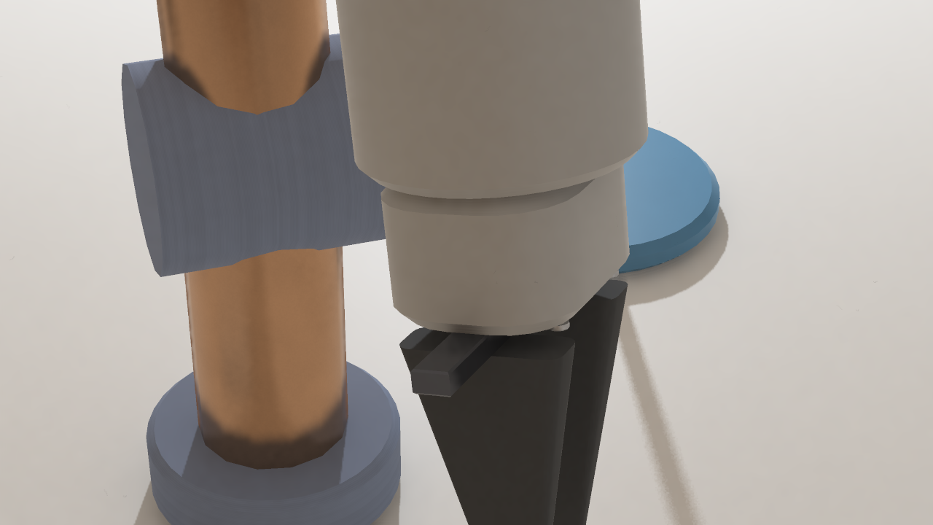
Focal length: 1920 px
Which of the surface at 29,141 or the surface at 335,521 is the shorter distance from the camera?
The surface at 335,521.
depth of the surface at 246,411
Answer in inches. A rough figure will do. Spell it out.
Thirty-four inches.
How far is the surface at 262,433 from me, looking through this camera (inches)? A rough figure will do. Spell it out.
Thirty-four inches.
